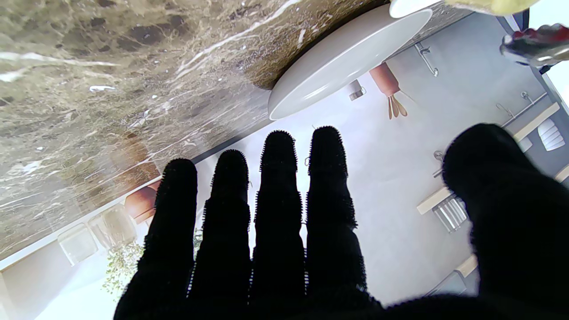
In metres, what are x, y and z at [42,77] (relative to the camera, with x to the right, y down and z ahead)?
(-0.127, -0.045, 0.130)

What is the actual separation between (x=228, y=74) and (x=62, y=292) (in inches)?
26.55

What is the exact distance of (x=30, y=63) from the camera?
11.7 cm

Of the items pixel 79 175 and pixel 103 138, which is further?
pixel 79 175

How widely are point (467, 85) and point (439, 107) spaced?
134 mm

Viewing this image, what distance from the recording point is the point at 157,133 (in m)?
0.29

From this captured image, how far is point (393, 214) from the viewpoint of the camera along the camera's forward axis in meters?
0.71

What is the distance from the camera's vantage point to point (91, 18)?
4.46 inches

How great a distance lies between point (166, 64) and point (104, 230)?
1.928ft

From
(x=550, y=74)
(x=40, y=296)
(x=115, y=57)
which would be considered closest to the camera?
(x=115, y=57)

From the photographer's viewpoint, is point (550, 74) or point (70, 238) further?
point (550, 74)

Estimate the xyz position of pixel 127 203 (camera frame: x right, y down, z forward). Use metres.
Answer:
(-0.374, 0.111, 0.605)

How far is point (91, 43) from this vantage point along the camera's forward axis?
126 millimetres

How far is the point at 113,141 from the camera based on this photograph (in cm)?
24.6

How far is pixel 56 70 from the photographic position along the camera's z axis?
0.426 feet

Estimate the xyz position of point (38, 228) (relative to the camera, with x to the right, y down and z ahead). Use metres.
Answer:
(-0.405, 0.117, 0.404)

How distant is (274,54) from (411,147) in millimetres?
653

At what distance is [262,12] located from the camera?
17.6cm

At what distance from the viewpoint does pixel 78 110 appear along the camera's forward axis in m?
0.17

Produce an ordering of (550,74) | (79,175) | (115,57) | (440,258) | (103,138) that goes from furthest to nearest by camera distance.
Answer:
1. (550,74)
2. (440,258)
3. (79,175)
4. (103,138)
5. (115,57)

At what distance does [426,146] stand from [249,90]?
0.67m

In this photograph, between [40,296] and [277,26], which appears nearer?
[277,26]

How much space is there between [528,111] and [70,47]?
3.775 feet
